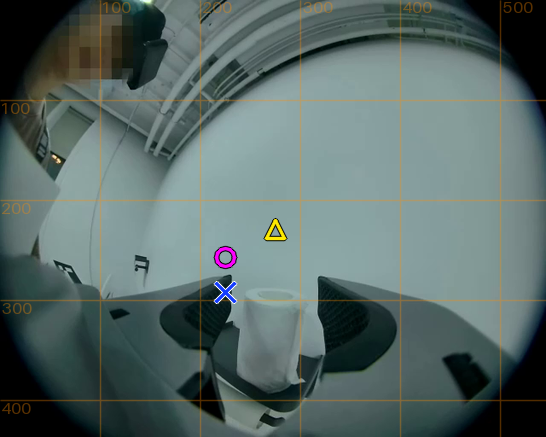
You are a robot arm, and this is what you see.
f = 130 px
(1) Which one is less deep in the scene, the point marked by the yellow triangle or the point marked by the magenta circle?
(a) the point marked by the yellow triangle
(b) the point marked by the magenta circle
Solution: a
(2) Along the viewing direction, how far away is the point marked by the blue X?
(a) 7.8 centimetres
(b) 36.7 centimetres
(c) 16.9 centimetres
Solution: a
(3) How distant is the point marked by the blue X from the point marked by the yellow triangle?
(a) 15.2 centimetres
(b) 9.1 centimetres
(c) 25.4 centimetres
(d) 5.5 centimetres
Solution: a
